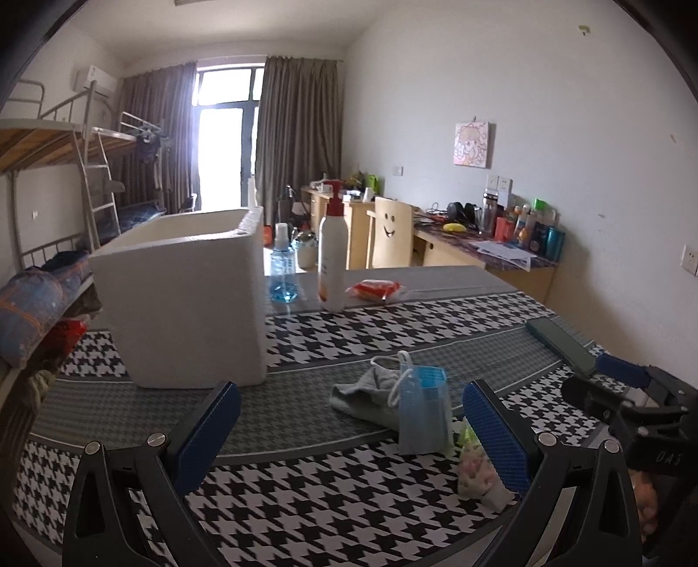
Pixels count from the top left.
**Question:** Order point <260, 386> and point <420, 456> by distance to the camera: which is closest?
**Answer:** Point <420, 456>

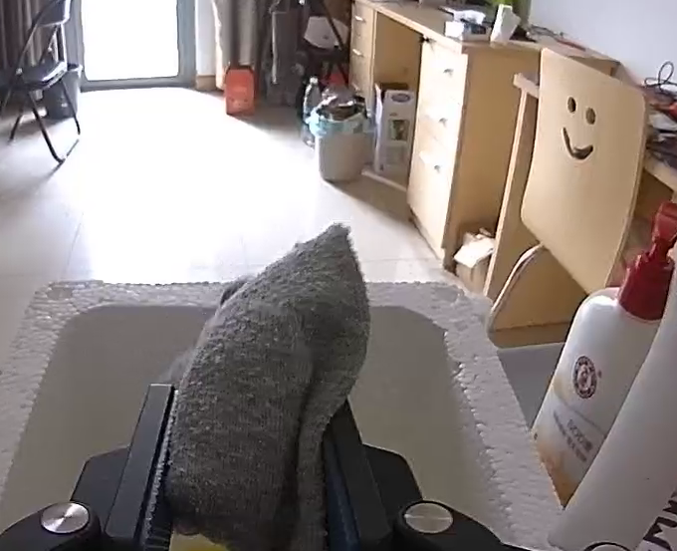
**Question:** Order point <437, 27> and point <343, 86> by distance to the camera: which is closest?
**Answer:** Point <437, 27>

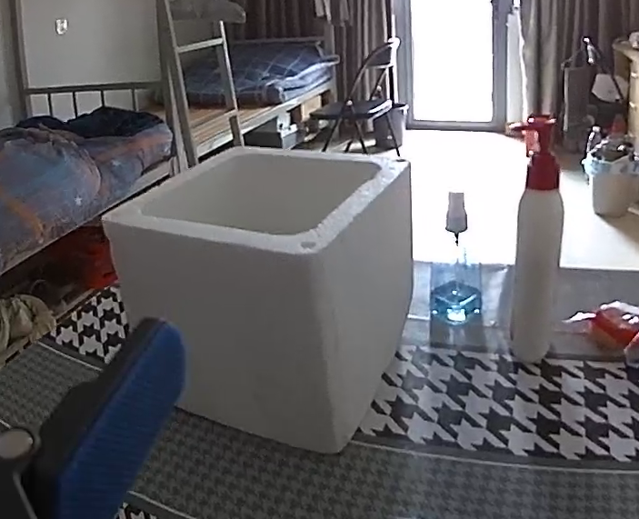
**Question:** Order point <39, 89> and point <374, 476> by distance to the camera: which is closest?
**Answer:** Point <374, 476>

